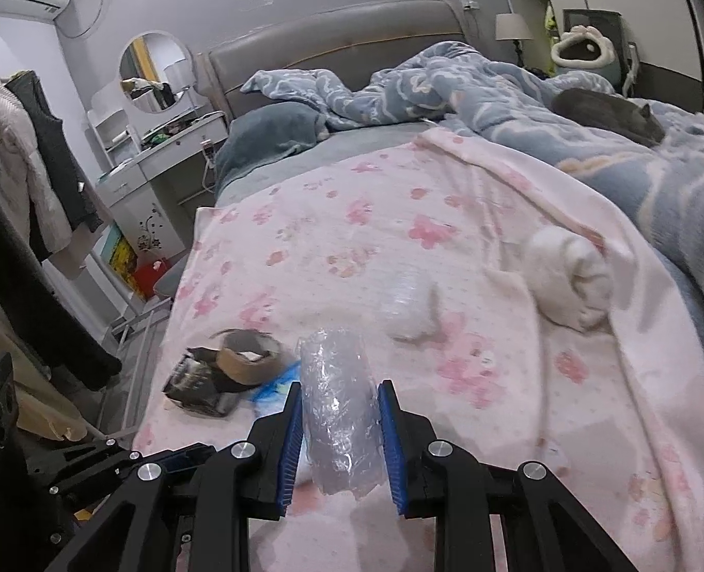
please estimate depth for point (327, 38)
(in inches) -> 51.3
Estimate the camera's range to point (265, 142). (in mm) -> 907
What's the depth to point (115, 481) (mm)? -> 119
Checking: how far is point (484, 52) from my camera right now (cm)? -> 152.7
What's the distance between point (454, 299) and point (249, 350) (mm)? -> 159
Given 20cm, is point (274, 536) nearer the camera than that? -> Yes.
